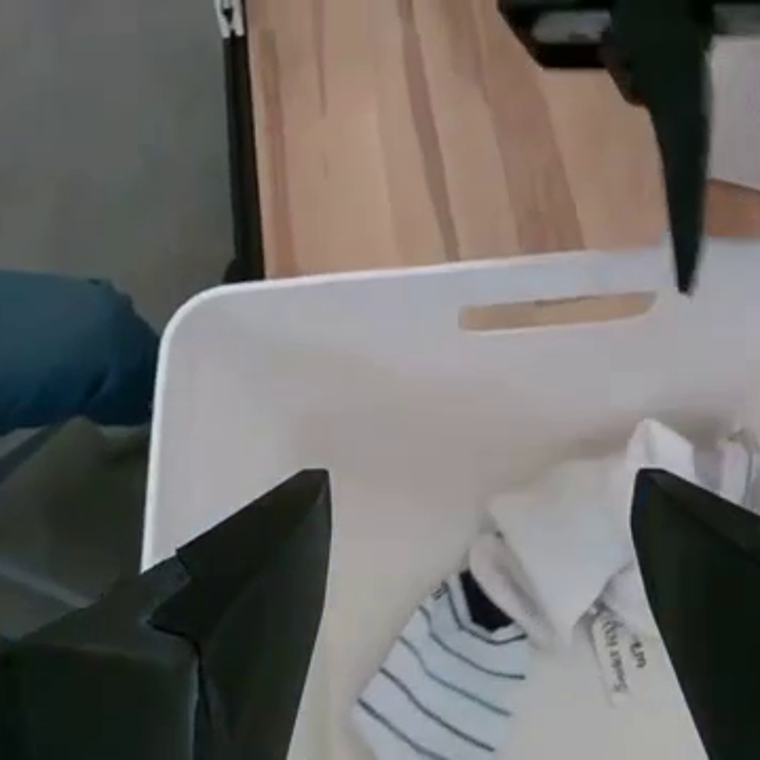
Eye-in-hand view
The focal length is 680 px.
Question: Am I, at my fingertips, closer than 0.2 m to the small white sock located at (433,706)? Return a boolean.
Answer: False

